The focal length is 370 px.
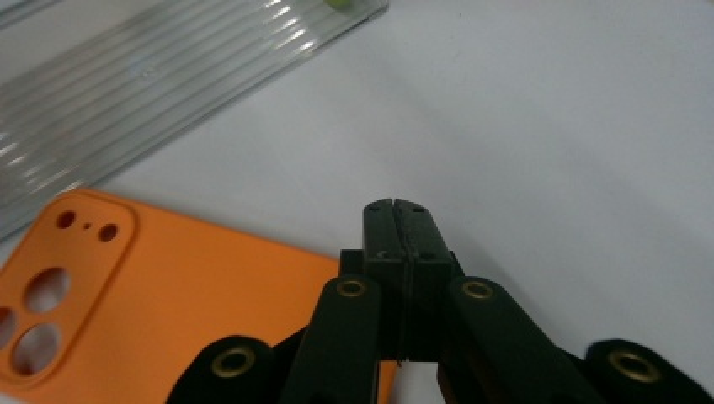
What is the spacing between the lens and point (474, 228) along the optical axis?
14.1 centimetres

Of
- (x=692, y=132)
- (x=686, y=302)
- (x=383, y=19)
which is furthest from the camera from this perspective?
(x=383, y=19)

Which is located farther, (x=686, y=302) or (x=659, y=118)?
(x=659, y=118)

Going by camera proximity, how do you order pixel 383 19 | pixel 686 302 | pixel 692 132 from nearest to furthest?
1. pixel 686 302
2. pixel 692 132
3. pixel 383 19

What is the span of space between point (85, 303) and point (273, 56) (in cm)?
13.7

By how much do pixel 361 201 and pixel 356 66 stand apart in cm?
7.3

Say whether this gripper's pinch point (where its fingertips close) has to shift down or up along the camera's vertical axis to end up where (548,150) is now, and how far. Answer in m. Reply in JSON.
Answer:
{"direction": "up", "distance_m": 0.030}

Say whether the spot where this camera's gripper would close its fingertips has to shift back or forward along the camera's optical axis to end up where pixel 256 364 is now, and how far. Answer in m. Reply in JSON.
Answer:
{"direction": "back", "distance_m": 0.056}

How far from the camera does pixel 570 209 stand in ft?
0.459

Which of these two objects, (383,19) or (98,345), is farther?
(383,19)

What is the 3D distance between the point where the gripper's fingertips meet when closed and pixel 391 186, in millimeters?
43

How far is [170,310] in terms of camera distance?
0.129 m

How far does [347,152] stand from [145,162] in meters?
0.095

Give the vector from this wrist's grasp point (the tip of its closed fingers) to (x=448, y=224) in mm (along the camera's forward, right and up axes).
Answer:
(30, 27, 0)

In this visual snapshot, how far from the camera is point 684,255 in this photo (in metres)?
0.129

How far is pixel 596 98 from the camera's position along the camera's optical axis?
0.520ft

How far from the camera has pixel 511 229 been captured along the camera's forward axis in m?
0.139

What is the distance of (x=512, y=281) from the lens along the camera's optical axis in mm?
131

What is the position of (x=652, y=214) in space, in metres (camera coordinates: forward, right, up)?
(0.136, 0.111, -0.004)

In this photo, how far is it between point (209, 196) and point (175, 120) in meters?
0.048

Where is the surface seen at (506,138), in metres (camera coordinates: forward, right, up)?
(0.155, 0.064, 0.027)

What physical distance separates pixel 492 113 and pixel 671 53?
87mm

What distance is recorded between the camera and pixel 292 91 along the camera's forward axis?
17.7cm

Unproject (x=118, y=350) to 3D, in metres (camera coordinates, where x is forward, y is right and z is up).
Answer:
(0.125, -0.082, -0.051)

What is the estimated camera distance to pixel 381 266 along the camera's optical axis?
75mm

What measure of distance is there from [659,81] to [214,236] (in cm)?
19.9

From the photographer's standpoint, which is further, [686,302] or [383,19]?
[383,19]
